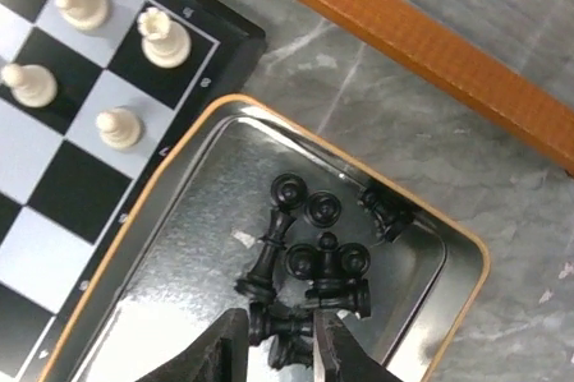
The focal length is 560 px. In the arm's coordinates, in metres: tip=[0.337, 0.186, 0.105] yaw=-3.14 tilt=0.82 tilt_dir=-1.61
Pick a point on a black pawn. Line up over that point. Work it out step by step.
Black pawn: at (256, 289)
Going straight down, the gripper lands at: (279, 289)
Gap right in the picture ≈ -0.010 m
Gap up in the picture ≈ 0.001 m
Picture right, in the arm's axes = (cos(yaw), sin(yaw)) = (cos(-3.14), sin(-3.14)) = (-1.000, -0.002)
Picture up, in the arm's axes = (-sin(yaw), cos(yaw)) = (0.002, -1.000)
Move = gap right * picture right + gap up * picture up = -0.010 * (-1.000, -0.002) + 0.001 * (0.002, -1.000) = (0.010, -0.001) m
New position = tip + move = (0.337, 0.186) + (0.010, -0.001) = (0.347, 0.185) m
Length of the move = sqrt(0.010^2 + (-0.001)^2) = 0.010 m
Lined up before moving (within 0.02 m)? 0.010 < 0.02, so yes
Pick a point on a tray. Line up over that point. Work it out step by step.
Tray: at (184, 248)
Going straight down, the gripper lands at: (279, 289)
Gap right in the picture ≈ -0.041 m
Gap up in the picture ≈ 0.017 m
Picture right, in the arm's axes = (cos(yaw), sin(yaw)) = (cos(-3.14), sin(-3.14)) = (-1.000, -0.002)
Picture up, in the arm's axes = (-sin(yaw), cos(yaw)) = (0.002, -1.000)
Move = gap right * picture right + gap up * picture up = -0.041 * (-1.000, -0.002) + 0.017 * (0.002, -1.000) = (0.041, -0.017) m
New position = tip + move = (0.337, 0.186) + (0.041, -0.017) = (0.378, 0.169) m
Length of the move = sqrt(0.041^2 + (-0.017)^2) = 0.044 m
Lined up before moving (within 0.02 m)? 0.044 >= 0.02, so no
